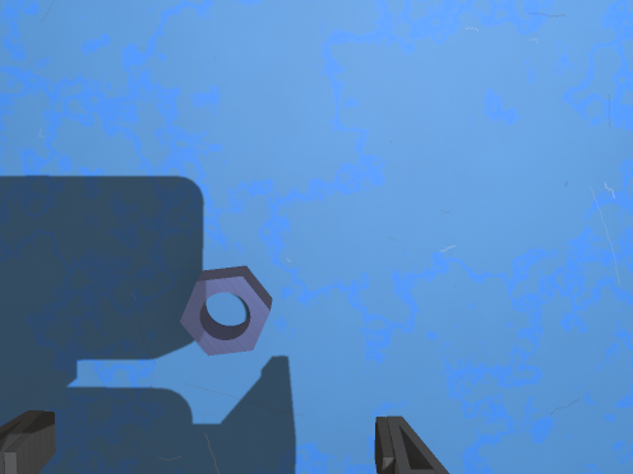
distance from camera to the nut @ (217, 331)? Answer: 0.276 m
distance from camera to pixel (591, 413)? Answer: 0.297 m
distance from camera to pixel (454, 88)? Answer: 0.265 m
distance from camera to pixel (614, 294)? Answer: 0.285 m
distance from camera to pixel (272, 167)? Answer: 0.271 m
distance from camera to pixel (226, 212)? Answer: 0.275 m
